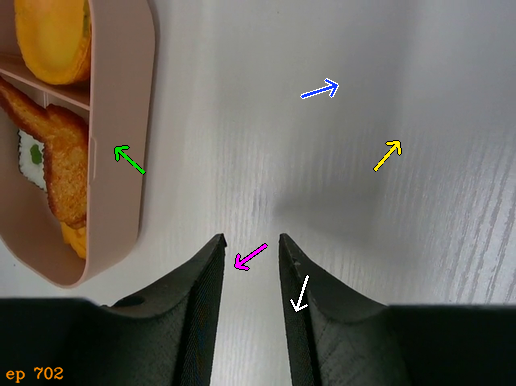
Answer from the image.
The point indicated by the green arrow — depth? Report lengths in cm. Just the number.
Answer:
16.6
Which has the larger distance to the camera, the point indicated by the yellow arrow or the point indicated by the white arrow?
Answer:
point indicated by the yellow arrow
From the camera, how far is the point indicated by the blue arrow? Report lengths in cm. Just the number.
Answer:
13.4
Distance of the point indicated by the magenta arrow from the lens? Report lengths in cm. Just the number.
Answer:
18.3
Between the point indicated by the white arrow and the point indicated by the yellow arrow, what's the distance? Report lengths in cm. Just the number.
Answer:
8.4
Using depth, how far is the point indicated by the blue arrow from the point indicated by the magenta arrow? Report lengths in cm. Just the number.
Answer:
11.1
